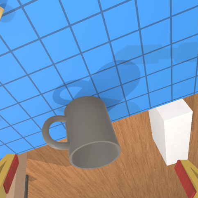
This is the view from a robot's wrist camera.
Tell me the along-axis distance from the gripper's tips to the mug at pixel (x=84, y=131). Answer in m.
0.110 meters
